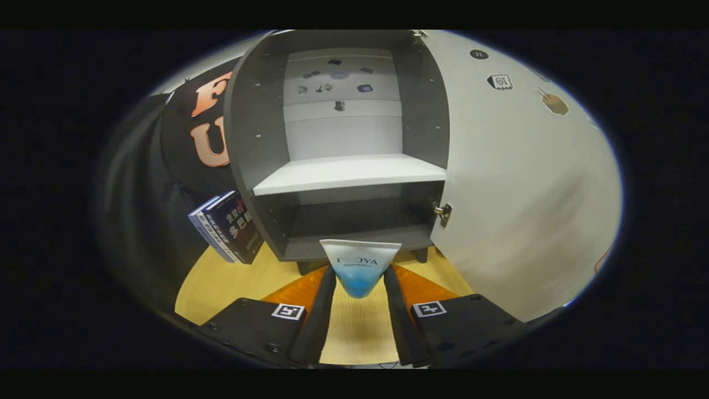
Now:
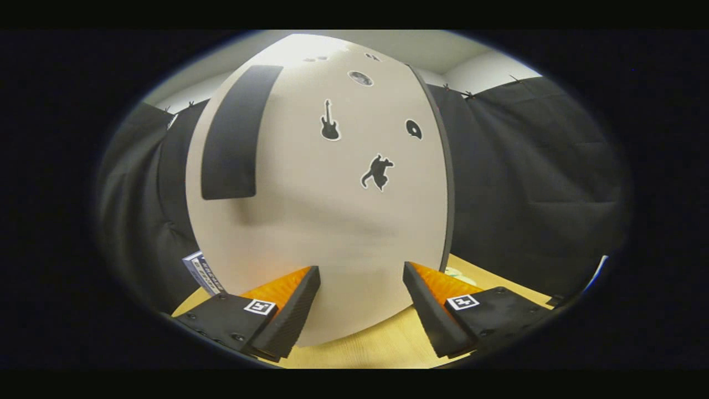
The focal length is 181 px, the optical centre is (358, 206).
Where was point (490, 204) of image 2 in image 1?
hidden
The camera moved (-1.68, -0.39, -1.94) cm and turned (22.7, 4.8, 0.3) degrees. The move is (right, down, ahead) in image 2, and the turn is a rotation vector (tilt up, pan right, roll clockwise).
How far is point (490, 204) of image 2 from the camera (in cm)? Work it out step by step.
Match in image 1: hidden, so can't triangulate
Estimated depth: about 94.3 cm
